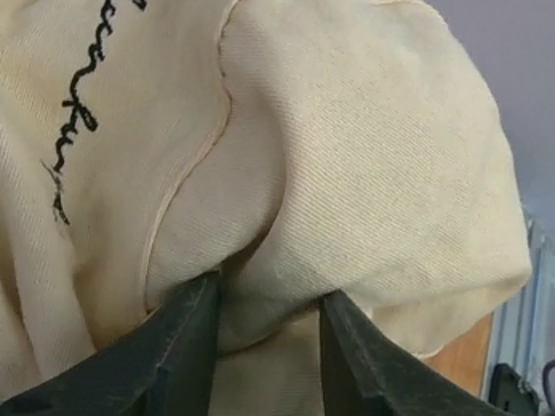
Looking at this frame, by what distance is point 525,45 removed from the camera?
1.924 ft

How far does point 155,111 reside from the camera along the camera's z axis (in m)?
0.14

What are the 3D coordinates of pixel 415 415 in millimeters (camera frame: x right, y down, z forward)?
(16, 24, 73)

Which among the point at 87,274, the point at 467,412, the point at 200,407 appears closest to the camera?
the point at 467,412

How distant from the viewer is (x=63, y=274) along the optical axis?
133 mm

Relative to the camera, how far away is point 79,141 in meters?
0.14

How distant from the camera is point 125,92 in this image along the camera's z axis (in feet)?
0.47

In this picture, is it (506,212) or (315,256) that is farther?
(506,212)

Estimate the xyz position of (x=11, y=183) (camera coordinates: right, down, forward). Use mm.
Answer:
(-57, -5, 133)

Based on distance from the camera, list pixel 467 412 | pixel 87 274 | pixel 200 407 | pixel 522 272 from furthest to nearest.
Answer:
pixel 522 272 > pixel 87 274 > pixel 200 407 > pixel 467 412

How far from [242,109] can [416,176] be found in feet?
0.13

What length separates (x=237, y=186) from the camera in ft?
0.41

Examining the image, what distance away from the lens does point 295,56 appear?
0.13 meters

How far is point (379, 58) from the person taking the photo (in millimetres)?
138

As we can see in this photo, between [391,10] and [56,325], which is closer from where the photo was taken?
[56,325]

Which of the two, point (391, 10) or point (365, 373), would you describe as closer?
point (365, 373)

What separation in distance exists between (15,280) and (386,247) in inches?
3.19

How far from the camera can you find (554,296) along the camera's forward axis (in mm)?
728

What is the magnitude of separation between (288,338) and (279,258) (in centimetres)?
2.7

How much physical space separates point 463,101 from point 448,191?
0.02m

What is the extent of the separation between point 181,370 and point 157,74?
0.07 m

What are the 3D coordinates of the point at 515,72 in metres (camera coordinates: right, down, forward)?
(0.232, -0.132, 0.611)

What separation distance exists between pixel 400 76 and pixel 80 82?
0.07 meters
